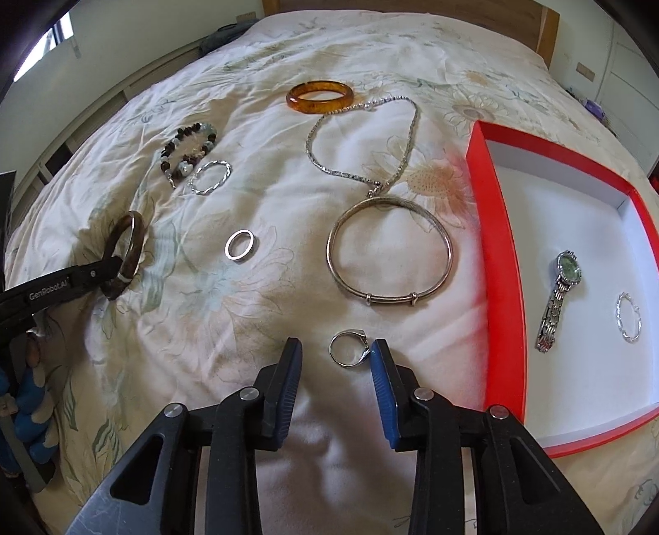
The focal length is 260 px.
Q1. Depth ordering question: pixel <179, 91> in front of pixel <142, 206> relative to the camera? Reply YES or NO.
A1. NO

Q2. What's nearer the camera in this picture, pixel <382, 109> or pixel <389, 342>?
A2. pixel <389, 342>

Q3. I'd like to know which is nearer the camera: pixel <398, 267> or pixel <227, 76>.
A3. pixel <398, 267>

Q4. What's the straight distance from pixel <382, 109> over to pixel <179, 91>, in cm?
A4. 35.7

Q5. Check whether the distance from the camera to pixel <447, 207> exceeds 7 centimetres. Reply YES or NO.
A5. YES

